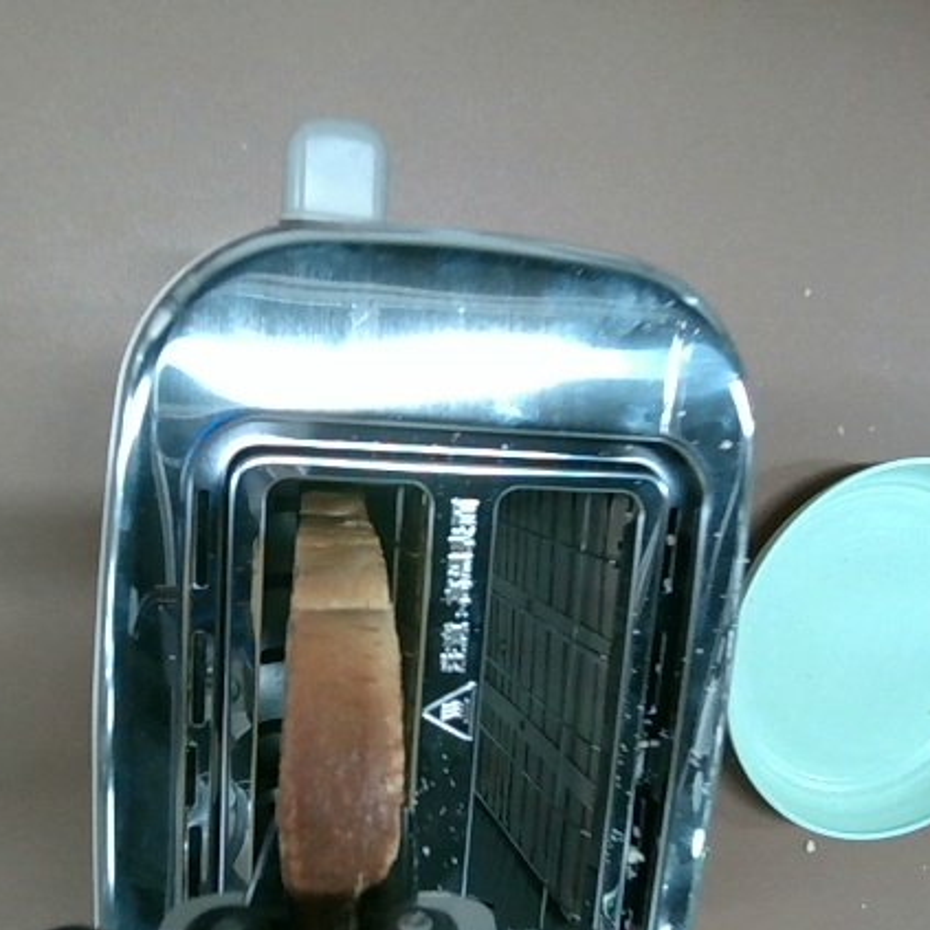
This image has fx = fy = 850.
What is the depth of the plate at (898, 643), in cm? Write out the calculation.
Physical size ≈ 20.1 cm
Edges: (869, 839), (924, 458)
Size in pixels = √((924 − 869)² + (839 − 458)²) = 385 px
Distance from the camera = focal length × physical size / size in pixels = 850 × 20.1 / 385 = 44.4 cm
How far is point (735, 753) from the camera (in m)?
0.414
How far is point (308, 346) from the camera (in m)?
0.175
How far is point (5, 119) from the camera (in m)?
0.315
